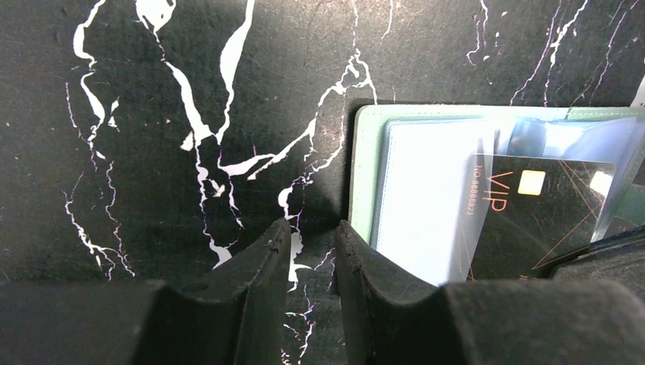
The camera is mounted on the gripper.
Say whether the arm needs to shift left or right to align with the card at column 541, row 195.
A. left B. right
B
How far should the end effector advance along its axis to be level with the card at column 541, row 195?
12 mm
